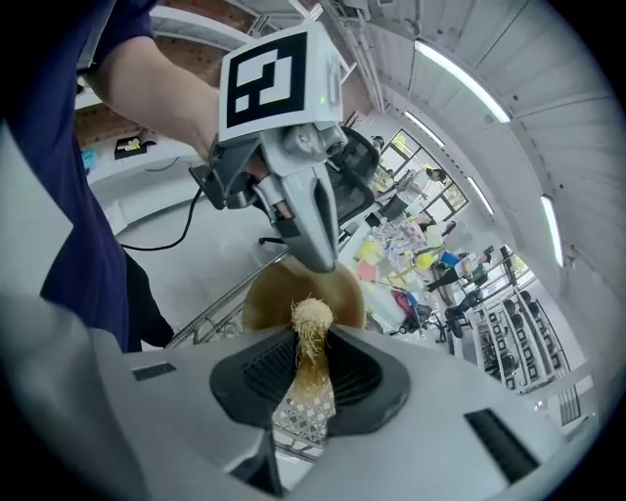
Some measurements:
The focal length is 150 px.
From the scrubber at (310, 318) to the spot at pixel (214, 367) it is 6.4 cm.
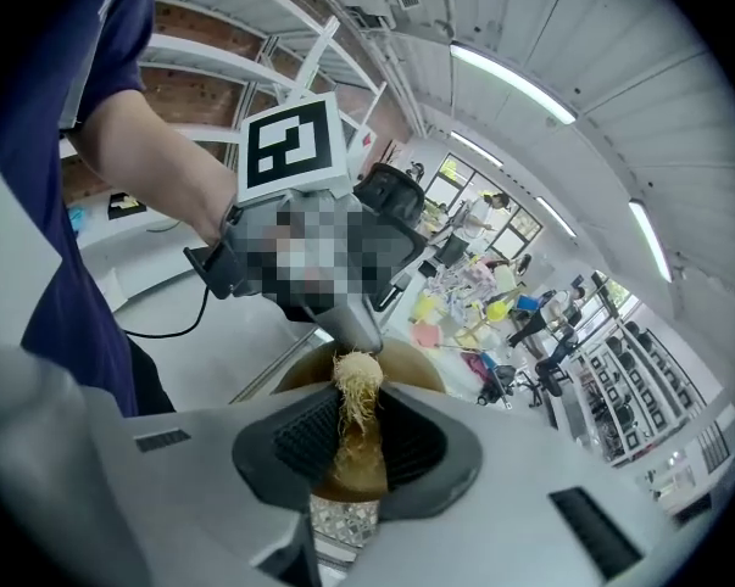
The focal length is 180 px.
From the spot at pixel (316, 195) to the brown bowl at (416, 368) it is 13.8 cm.
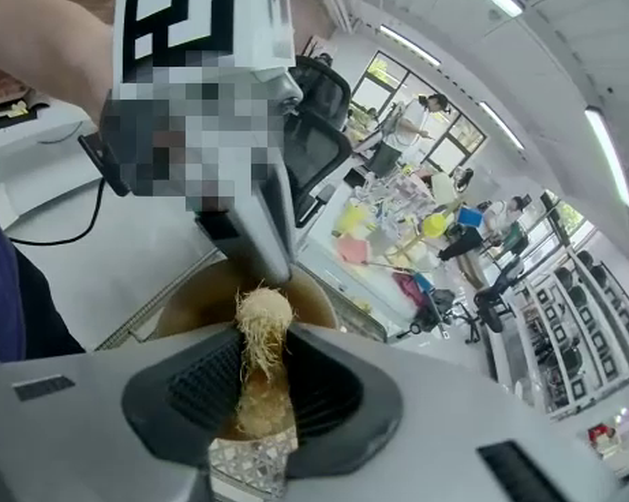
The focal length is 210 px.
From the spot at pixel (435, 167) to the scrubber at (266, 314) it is 548.4 cm.
